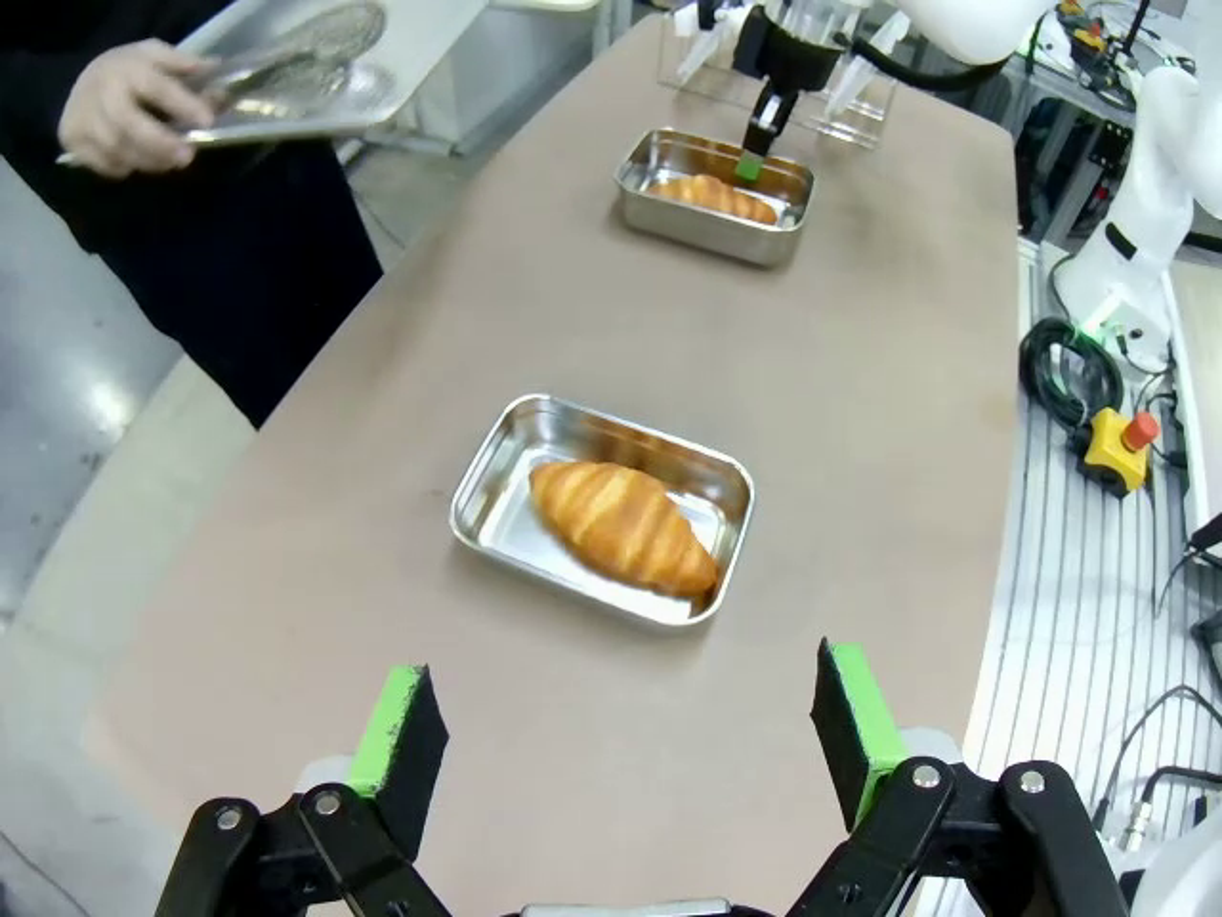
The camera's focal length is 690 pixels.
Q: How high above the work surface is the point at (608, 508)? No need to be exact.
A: about 43 millimetres
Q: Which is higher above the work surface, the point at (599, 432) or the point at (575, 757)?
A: the point at (599, 432)
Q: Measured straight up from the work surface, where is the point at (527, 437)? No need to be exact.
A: about 15 millimetres
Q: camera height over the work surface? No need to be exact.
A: about 453 millimetres
